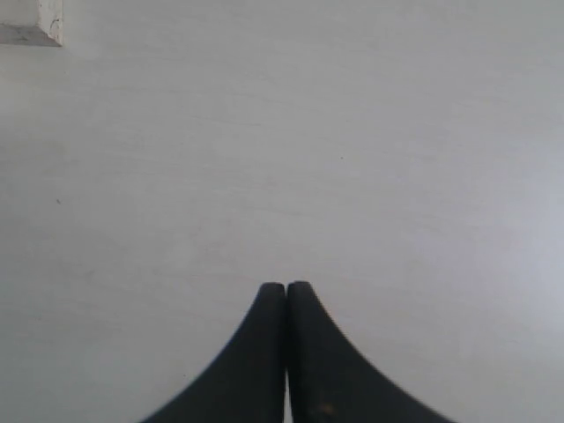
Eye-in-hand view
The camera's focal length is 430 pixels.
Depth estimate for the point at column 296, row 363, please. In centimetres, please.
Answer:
Around 8.9 centimetres.
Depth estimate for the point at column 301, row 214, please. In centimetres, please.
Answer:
Around 31.6 centimetres.
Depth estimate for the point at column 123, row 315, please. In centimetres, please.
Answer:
Around 30.3 centimetres.
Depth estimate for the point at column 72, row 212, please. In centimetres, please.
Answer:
Around 29.4 centimetres.
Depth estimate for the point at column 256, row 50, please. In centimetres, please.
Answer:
Around 30.5 centimetres.
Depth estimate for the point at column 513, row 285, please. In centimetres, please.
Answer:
Around 34.4 centimetres.
